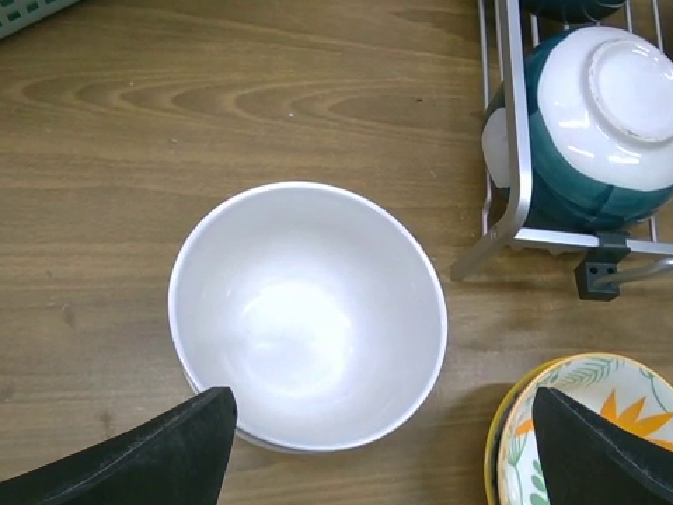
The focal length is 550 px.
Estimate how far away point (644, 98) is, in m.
0.263
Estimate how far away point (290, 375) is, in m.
0.272
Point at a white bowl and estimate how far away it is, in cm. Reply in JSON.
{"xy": [307, 305], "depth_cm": 28.0}
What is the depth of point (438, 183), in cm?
35.1
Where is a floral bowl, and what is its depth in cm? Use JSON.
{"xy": [621, 389], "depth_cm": 29.5}
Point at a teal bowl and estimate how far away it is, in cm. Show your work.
Position in the image: (613, 121)
Edges: (610, 28), (614, 228)
Span in pixels = sqrt((614 - 610)**2 + (228 - 28)**2) = 200 px
True span ~ 10.0 cm
Depth = focal length * true span / span in pixels = 550 * 10.0 / 200 = 27.5 cm
